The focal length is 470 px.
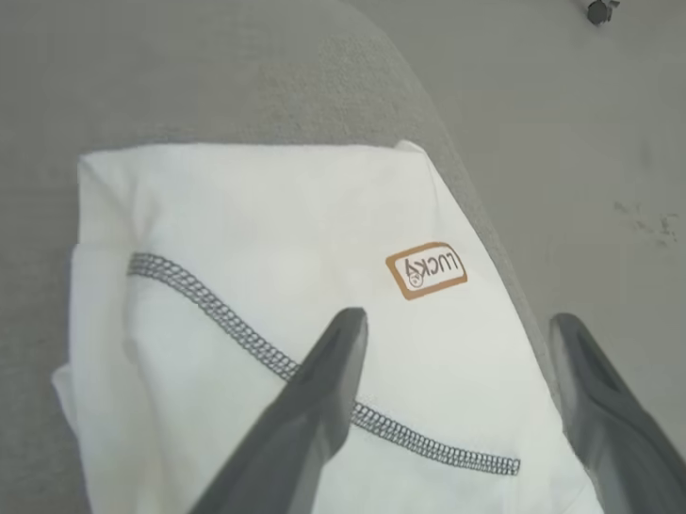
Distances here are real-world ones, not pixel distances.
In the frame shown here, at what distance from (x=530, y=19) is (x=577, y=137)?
342 mm

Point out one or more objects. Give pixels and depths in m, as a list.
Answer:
- garment (259, 226): 0.196 m
- floor (684, 226): 0.950 m

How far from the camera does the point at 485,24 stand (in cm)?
102.5

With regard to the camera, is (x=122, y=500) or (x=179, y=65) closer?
(x=122, y=500)

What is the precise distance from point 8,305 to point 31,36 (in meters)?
0.138

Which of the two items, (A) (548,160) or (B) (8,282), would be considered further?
(A) (548,160)

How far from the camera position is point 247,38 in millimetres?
294

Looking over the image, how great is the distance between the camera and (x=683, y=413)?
0.731 meters

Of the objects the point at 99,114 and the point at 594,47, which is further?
the point at 594,47

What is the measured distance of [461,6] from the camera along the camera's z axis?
3.352 ft

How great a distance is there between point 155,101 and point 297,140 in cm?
6.8

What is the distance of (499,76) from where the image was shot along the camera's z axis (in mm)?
973

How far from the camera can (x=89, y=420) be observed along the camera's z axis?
16.3 centimetres

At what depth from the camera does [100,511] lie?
15.7 cm

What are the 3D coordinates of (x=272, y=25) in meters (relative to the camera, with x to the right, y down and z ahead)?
(-0.041, -0.143, 0.308)

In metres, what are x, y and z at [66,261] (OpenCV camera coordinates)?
(-0.104, 0.002, 0.200)

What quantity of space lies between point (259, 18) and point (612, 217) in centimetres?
85.5

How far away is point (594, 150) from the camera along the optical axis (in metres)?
0.969
